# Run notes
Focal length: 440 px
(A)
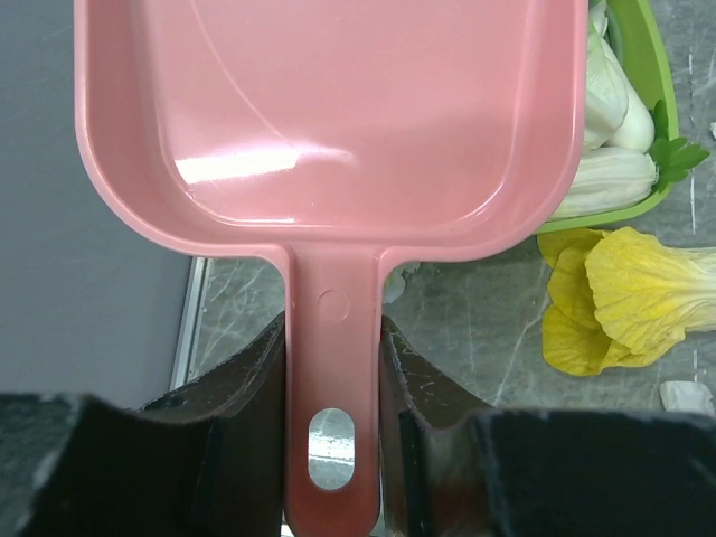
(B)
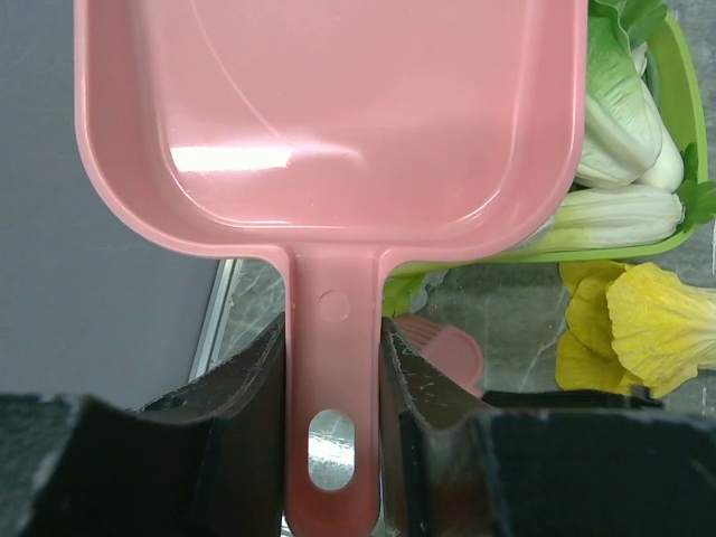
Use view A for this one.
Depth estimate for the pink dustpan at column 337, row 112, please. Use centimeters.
14.2
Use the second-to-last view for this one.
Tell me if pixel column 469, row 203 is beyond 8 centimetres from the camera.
yes
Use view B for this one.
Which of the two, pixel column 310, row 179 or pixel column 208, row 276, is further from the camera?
pixel column 208, row 276
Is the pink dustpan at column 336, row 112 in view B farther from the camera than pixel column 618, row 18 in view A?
no
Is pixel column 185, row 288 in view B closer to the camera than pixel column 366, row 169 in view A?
no
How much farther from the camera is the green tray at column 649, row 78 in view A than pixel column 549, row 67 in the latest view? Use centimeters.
28.1
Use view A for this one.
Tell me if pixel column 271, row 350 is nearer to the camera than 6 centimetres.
no
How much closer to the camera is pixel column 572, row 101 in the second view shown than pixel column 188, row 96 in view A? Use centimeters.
2.1
